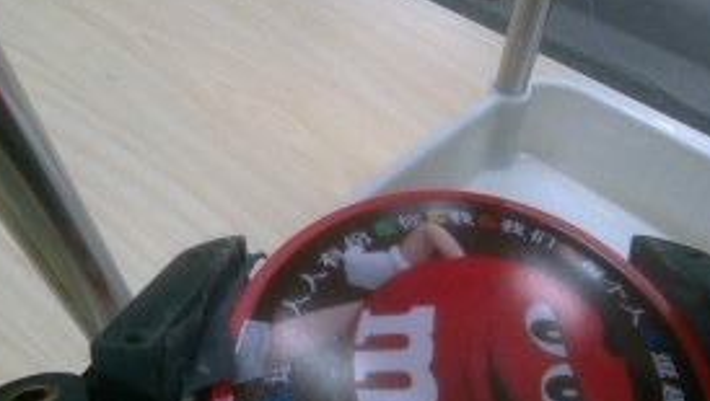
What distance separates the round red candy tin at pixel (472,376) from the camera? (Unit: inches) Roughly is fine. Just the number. 3
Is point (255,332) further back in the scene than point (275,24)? no
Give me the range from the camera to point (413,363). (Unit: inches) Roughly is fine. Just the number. 3
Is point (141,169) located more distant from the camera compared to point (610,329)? yes
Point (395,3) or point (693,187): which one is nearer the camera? point (693,187)
